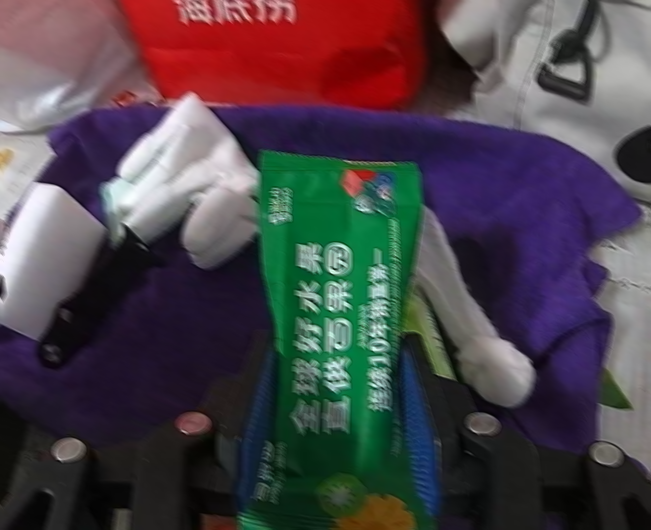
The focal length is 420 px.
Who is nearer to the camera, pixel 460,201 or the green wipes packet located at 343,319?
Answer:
the green wipes packet located at 343,319
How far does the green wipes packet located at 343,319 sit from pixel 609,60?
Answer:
0.195 metres
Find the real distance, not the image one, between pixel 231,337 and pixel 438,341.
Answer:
0.099 metres
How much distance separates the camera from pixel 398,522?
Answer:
0.095 metres
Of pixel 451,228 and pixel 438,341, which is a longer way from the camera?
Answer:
pixel 451,228
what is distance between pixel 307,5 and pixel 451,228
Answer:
0.155 metres
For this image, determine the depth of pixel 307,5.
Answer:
0.213 metres
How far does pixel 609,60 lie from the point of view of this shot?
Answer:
0.164 metres
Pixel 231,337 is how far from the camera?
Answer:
0.199 metres
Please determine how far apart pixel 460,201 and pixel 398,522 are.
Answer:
0.174 metres
